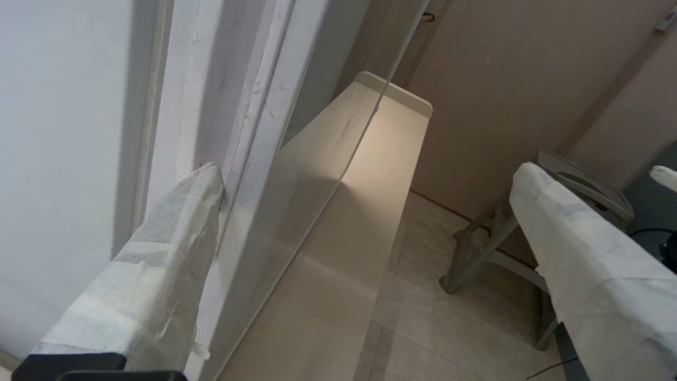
How far off is pixel (380, 226) from whoever took this picture?
Answer:
0.5 m
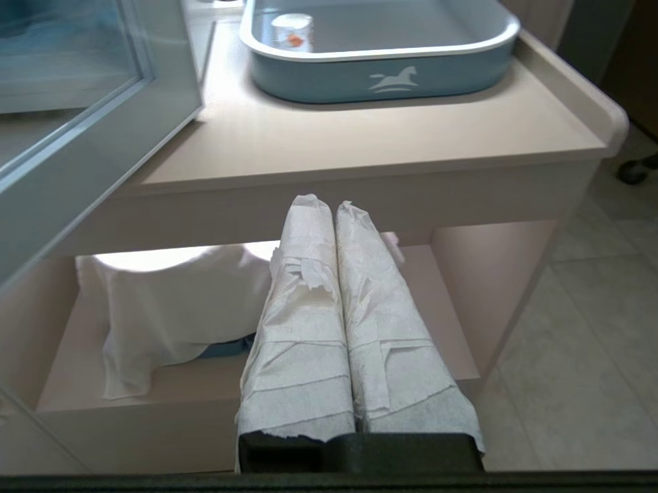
How far off is pixel (258, 162) from whoever took this picture?
Answer:
0.5 m
